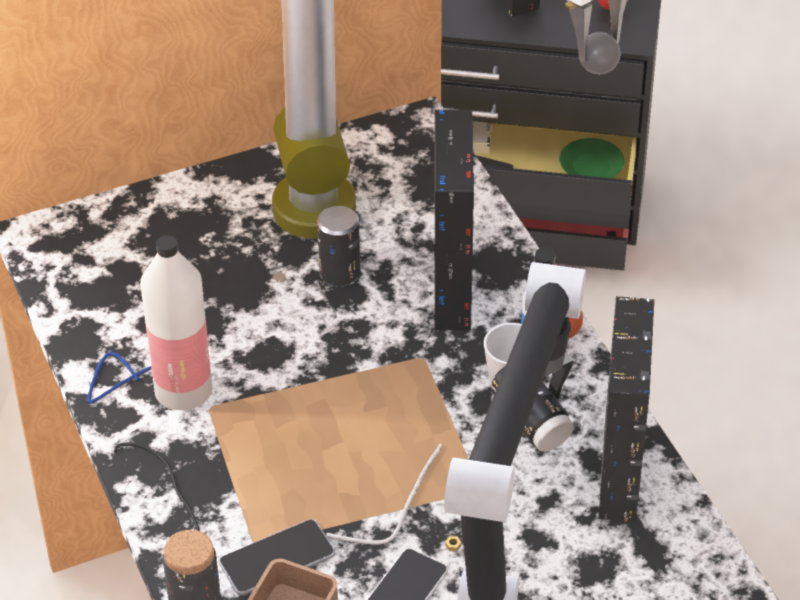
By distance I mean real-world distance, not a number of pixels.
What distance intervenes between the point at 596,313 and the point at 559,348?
1741mm

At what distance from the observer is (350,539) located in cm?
317.1

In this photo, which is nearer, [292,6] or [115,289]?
[292,6]

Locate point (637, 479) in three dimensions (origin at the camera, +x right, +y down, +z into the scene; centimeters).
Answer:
(33.5, 25.3, 312.7)

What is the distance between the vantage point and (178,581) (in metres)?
2.998

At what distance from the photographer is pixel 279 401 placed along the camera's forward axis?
3364mm

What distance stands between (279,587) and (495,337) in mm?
517

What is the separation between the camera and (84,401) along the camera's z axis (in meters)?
3.368

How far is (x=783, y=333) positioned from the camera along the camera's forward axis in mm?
4737

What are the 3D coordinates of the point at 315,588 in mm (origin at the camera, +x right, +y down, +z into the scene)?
(-118, 402, 3093)

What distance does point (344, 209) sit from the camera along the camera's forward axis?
11.424 feet

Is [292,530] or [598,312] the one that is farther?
[598,312]

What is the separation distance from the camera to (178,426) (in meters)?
3.331

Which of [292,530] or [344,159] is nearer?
[292,530]

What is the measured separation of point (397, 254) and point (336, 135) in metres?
0.220

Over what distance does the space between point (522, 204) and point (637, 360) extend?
1.772 meters

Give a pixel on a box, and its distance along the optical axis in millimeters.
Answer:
[626,408], 3024 millimeters

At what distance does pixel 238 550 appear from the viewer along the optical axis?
3.155m
